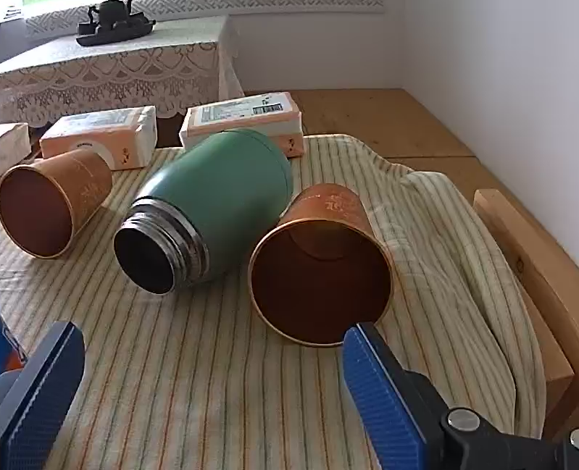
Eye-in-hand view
[request] Please tell me the depth of the spot at (332, 112) as seen from the camera. Give it in centimeters. No need to be exact.
[reply] 153 centimetres.
[request] So how far away from us is the spot at (577, 313) in this picture in centimeters? No need to be exact.
[reply] 28 centimetres.
[request] what is distance of the spot at (474, 440) to the camera
Give it in centimeters. No need to be exact.
[reply] 7 centimetres.
